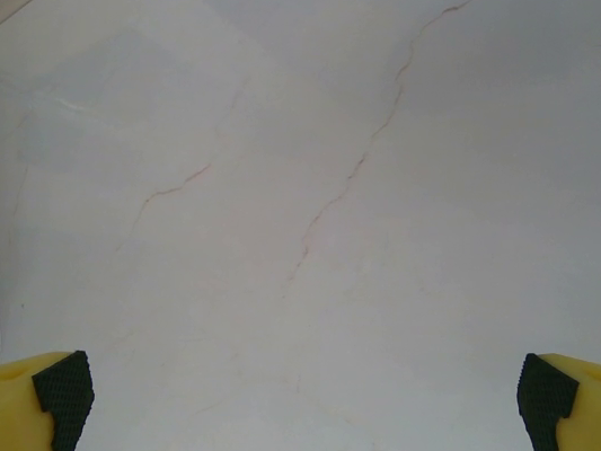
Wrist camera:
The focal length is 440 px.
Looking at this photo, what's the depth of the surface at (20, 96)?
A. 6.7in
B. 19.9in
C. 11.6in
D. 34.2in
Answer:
B
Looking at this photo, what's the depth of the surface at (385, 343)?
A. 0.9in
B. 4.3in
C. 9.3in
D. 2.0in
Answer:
C
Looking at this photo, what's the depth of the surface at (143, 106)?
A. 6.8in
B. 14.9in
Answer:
B
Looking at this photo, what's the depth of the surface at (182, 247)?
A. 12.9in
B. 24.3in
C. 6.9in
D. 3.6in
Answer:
A
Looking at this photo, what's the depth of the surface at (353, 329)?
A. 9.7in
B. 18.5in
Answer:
A
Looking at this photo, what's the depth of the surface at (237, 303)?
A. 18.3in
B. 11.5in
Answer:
B
